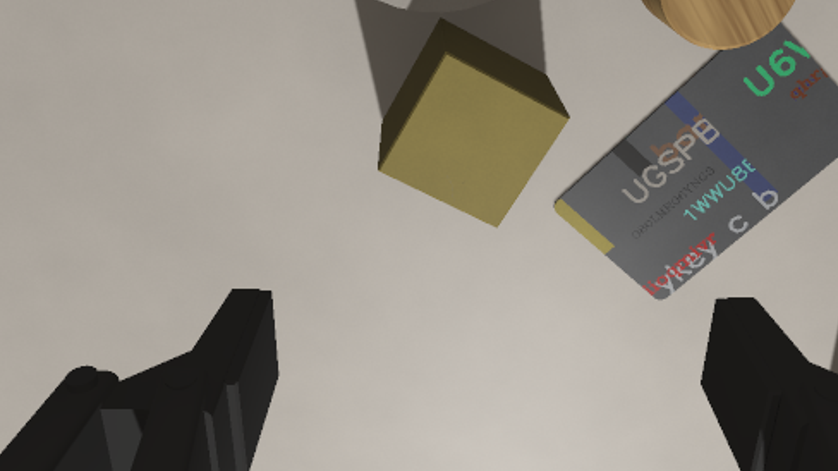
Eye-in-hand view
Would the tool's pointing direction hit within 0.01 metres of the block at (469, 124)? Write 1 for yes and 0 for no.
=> 0
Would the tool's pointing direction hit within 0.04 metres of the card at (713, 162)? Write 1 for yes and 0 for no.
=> 0
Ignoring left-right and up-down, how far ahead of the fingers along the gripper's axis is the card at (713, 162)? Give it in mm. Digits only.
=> 96
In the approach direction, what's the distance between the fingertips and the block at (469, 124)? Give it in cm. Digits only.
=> 5.7
